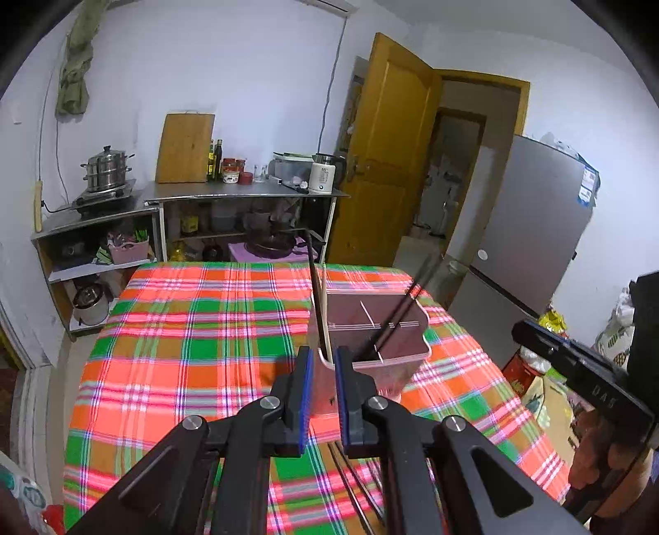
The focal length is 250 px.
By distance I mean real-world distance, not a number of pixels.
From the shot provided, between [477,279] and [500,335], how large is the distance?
33.0cm

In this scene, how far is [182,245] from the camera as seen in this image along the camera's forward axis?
144.3cm

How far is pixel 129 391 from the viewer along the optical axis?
25.0cm

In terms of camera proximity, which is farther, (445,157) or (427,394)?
(445,157)

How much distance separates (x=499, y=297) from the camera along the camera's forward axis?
1.064 metres

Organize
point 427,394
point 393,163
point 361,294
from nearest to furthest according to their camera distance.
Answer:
point 361,294 < point 427,394 < point 393,163

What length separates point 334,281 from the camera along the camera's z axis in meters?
0.633

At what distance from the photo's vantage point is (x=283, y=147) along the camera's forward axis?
5.134 ft

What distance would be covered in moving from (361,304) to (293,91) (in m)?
1.725

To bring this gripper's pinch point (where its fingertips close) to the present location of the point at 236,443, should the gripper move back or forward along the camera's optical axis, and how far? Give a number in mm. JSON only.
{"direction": "back", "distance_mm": 71}

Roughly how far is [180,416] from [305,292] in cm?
36.9

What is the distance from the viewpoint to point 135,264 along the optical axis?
0.995 m

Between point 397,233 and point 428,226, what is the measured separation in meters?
1.838

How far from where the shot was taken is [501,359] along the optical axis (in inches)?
43.43

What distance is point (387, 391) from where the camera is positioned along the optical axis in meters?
0.327

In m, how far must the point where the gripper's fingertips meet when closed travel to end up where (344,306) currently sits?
0.206

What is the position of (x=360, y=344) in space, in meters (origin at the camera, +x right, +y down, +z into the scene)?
(0.042, 0.071, 0.311)

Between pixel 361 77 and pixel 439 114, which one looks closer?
pixel 361 77

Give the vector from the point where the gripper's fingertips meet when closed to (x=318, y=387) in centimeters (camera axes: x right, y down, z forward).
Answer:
(-0.9, 8.4, 15.6)

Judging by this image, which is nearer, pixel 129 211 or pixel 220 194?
pixel 129 211

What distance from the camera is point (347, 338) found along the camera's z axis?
30.1 cm

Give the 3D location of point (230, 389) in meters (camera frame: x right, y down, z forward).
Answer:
(-0.132, 0.140, 0.313)

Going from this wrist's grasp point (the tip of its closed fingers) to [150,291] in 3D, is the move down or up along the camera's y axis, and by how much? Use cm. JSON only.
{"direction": "up", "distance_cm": 2.7}

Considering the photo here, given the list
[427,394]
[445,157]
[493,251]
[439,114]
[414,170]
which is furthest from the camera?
[445,157]

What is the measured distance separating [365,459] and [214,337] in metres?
0.294

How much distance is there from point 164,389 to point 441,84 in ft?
8.432

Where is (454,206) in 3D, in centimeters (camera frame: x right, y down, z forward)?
(205.3, -131.5, 356.3)
